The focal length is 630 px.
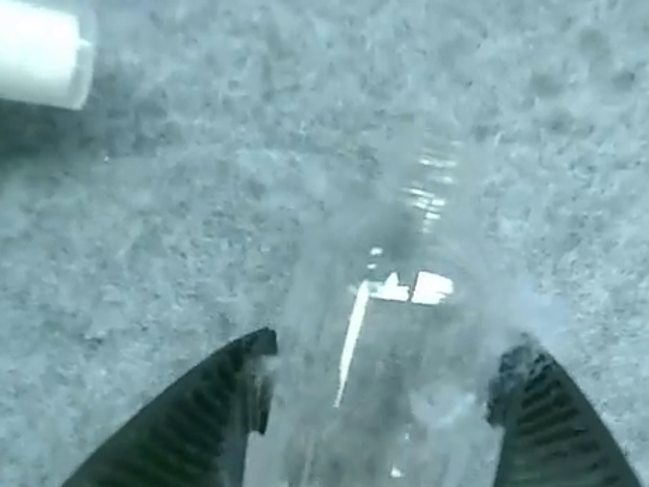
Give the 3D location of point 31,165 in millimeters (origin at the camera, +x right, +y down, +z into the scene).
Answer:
(-59, -16, 132)

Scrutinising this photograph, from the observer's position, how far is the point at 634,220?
138mm

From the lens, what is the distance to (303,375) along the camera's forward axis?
13.6 centimetres

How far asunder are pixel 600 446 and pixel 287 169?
0.077 meters

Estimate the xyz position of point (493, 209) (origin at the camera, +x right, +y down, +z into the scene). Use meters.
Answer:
(0.037, -0.007, 0.136)

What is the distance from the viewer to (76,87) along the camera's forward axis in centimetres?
11.5

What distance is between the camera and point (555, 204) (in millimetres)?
136

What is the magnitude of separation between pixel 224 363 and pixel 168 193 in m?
0.039

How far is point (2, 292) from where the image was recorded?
139mm

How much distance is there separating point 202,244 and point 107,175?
0.024m

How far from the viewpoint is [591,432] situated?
98 millimetres

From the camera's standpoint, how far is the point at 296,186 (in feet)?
0.439

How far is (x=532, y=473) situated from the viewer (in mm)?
89
